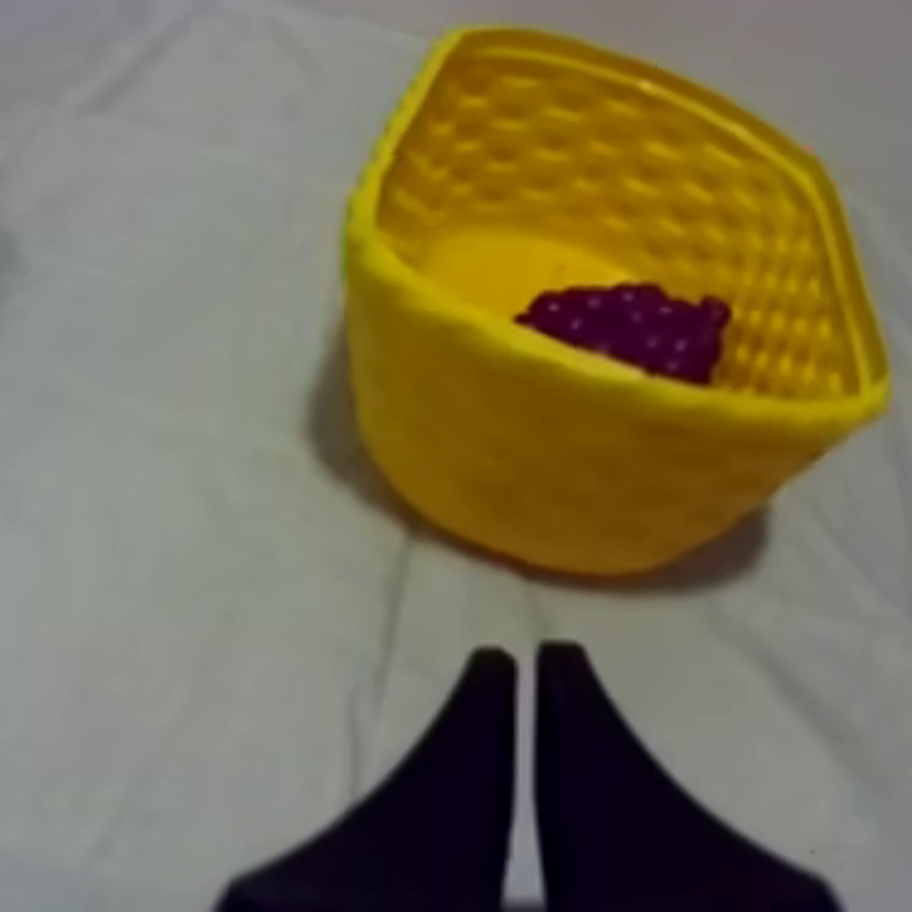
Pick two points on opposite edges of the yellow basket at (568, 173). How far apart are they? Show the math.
True size ≈ 16.0 cm
Opposite edges: (355, 198), (838, 440)
Apparent size = √((838 - 355)² + (440 - 198)²) = 540 px
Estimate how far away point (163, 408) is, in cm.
32.3
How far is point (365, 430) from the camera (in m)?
0.314
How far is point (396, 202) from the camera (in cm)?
33.8
